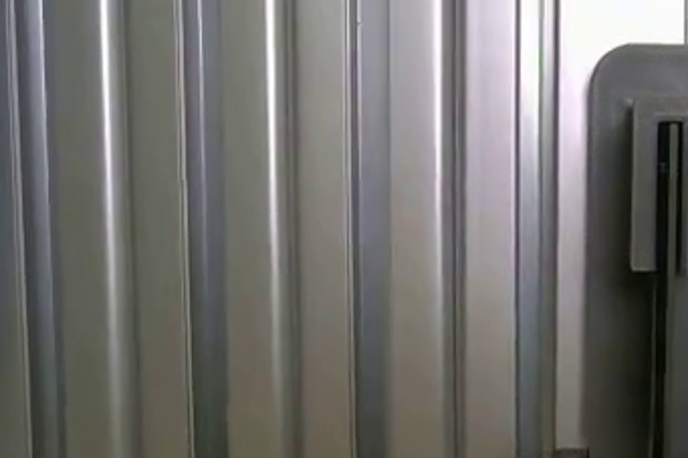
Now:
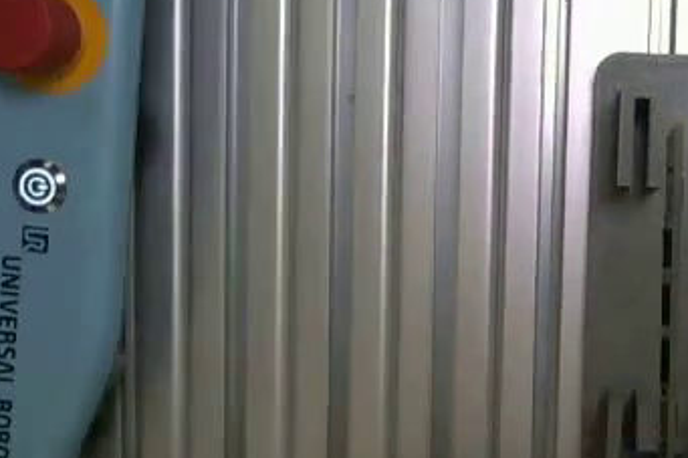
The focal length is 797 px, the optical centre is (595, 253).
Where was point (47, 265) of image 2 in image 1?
out of view
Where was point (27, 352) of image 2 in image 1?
out of view
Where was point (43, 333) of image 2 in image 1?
out of view
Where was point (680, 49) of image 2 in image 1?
out of view
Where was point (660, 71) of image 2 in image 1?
out of view
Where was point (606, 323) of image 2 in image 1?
out of view
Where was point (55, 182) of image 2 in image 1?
out of view
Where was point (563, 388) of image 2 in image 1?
out of view
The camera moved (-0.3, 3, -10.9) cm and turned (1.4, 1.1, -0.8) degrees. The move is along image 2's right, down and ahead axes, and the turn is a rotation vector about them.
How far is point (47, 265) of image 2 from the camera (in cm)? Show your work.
Match in image 1: out of view, so can't triangulate
Depth ≈ 25.9 cm
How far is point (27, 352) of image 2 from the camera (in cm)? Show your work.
Match in image 1: out of view, so can't triangulate
Depth ≈ 26.1 cm
